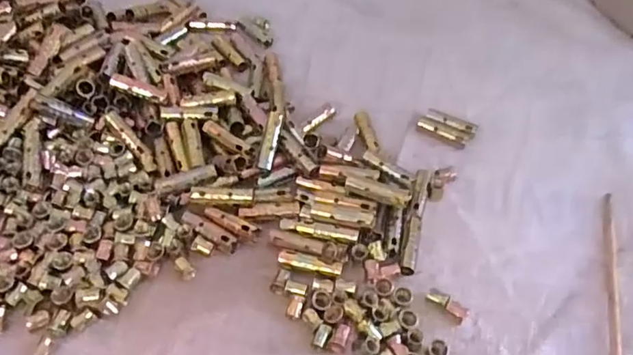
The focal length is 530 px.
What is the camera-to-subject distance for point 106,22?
1.456 feet

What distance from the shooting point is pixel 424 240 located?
35.6cm

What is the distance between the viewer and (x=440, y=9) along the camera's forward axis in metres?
0.490

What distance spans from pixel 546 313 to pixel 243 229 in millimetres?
194

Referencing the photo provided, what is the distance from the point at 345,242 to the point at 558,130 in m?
0.201

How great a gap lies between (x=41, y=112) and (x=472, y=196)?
0.313 m

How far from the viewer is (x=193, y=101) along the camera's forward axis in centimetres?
39.2

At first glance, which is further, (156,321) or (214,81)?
(214,81)

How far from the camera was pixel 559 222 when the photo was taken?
0.364 metres

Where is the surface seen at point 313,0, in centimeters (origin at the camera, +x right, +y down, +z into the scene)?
(-0.3, -17.2, 51.3)

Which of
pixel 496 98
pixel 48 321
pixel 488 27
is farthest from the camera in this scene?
pixel 488 27

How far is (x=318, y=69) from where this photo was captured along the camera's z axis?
45.5cm

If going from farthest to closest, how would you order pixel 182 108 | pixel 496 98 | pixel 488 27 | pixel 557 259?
pixel 488 27 → pixel 496 98 → pixel 182 108 → pixel 557 259

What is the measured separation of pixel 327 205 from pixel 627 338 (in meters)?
0.195

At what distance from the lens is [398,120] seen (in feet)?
1.366

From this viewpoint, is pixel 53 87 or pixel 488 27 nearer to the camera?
pixel 53 87

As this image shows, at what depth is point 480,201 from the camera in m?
0.378

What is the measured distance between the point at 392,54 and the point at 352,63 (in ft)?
0.121

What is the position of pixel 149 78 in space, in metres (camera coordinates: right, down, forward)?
(-0.129, -0.076, 0.409)

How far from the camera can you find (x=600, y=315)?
32.2 cm

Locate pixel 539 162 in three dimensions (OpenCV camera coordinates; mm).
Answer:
(166, -11, 395)

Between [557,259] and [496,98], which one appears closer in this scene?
[557,259]

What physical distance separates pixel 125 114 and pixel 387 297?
0.233 meters
